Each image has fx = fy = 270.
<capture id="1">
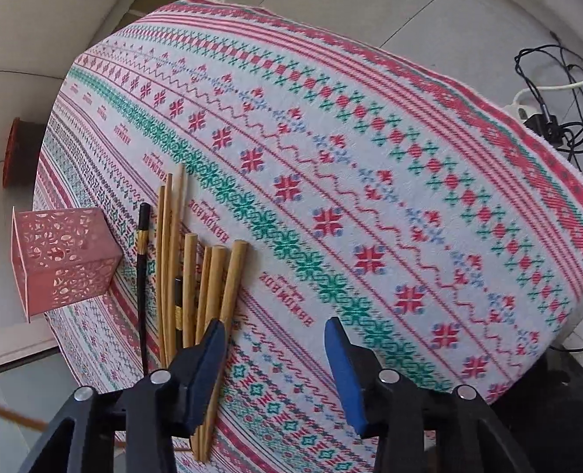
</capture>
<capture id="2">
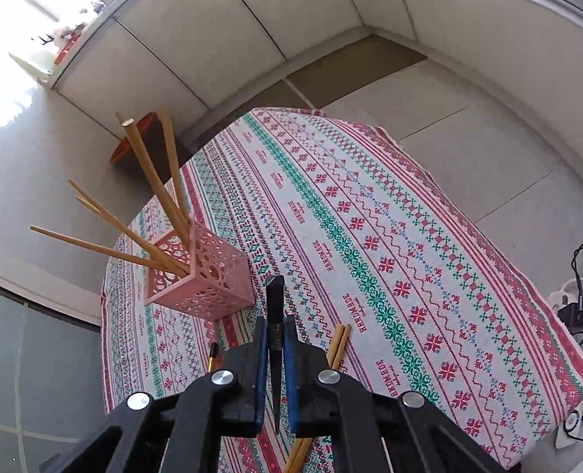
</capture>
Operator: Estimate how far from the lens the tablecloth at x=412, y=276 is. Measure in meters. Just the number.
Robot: 0.227
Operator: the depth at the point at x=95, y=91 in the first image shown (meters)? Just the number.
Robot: 0.239
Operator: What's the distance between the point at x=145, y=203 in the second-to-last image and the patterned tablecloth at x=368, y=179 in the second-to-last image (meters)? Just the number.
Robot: 0.164
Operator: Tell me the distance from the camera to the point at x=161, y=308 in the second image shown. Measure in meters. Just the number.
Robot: 0.370
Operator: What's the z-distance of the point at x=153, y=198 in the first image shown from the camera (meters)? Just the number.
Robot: 0.192
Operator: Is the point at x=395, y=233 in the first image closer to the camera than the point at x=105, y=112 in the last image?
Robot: Yes.
